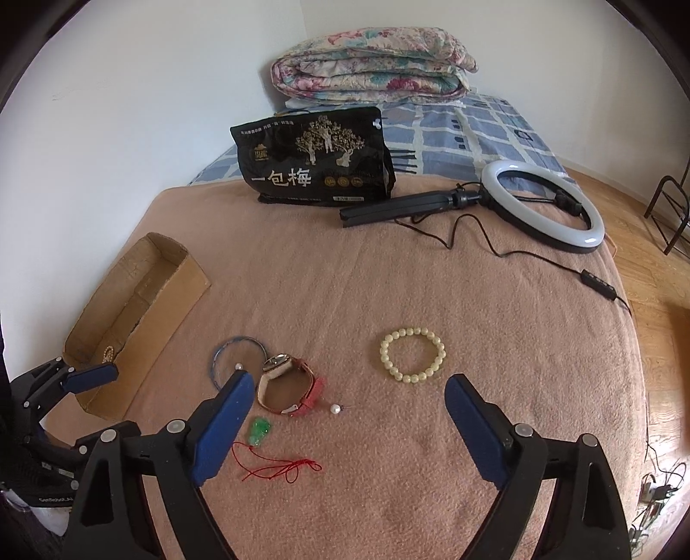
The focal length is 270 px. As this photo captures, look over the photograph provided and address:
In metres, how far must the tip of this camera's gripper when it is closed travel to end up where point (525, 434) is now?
0.087

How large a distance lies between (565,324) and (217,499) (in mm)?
416

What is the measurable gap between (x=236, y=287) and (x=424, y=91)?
2.984 ft

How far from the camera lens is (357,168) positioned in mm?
318

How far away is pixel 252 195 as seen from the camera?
1.474 ft

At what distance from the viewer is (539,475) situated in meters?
0.044

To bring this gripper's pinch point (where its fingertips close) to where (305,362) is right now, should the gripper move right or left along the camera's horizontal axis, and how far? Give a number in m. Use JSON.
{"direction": "left", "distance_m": 0.040}

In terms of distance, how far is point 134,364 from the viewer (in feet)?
0.778

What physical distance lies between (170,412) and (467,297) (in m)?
0.360

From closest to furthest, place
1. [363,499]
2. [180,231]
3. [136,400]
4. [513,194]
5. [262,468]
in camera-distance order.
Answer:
[363,499] → [262,468] → [136,400] → [513,194] → [180,231]

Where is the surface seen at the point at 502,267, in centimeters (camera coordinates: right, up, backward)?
(19.2, 3.9, -28.7)

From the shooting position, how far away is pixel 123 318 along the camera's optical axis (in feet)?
1.040

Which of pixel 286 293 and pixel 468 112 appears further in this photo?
pixel 468 112

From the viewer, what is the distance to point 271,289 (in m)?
0.312

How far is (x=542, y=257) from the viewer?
0.939ft

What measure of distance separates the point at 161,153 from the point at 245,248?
0.471 meters

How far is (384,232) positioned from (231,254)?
22.1 cm

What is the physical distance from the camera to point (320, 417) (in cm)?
22.2

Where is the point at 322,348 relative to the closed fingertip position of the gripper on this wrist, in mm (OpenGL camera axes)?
(-26, -13, -132)

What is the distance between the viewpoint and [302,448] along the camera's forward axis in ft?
0.675

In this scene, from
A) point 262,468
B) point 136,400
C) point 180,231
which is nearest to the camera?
point 262,468

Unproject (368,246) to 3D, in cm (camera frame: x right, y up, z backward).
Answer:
(2.8, 6.7, -33.3)

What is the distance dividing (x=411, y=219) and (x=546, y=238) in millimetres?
203

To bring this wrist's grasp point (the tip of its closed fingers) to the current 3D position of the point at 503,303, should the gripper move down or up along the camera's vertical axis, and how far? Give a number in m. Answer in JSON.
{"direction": "up", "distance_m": 0.032}

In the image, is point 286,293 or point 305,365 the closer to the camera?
point 305,365

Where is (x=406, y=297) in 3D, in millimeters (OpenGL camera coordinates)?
(64, 1, -283)

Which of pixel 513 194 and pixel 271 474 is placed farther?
pixel 513 194
